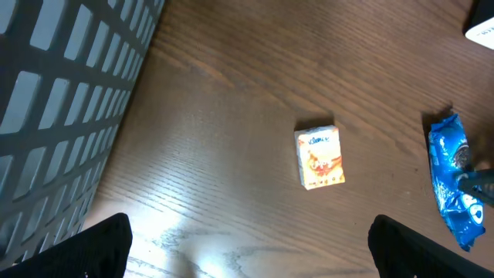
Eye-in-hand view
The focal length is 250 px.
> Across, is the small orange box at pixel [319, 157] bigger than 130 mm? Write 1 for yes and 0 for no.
0
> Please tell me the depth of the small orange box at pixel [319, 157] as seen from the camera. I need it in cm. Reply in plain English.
Along the camera's viewing axis, the small orange box at pixel [319, 157] is 31.4 cm out.
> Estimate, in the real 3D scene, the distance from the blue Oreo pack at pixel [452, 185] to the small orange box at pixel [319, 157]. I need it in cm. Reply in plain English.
In the real scene, the blue Oreo pack at pixel [452, 185] and the small orange box at pixel [319, 157] are separated by 21.0 cm, point to point.
